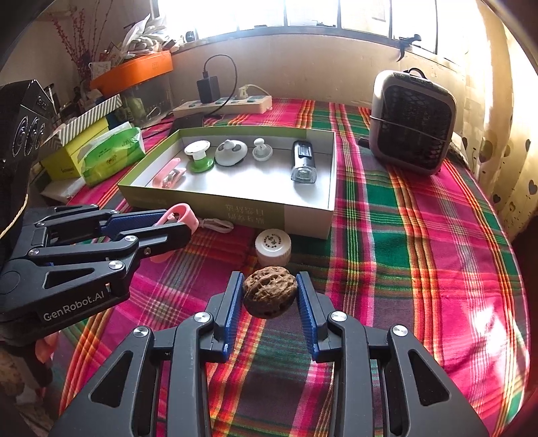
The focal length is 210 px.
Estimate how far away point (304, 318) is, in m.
0.090
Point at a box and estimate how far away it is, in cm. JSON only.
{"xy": [234, 199], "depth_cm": 16.4}
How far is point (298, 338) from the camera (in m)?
0.122
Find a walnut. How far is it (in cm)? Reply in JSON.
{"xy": [269, 290], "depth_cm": 10.2}
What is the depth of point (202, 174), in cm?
25.1
